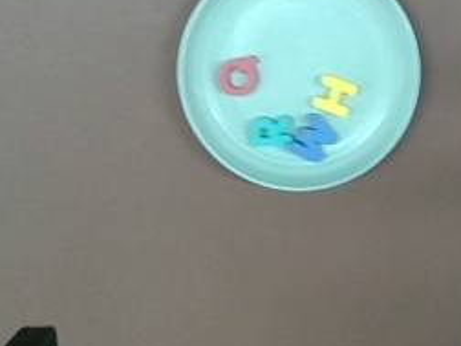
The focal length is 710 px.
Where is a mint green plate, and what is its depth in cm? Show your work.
Location: (313, 19)
Edges: (178, 71), (419, 71)
Size in the image = 419 − 178 = 241 px
True size ≈ 20.1 cm
Distance = focal length × true size ÷ size in the image = 710 × 20.1 ÷ 241 = 59.2 cm
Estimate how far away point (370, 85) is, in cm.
61.3
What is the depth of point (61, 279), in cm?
63.9
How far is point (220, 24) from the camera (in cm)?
59.7
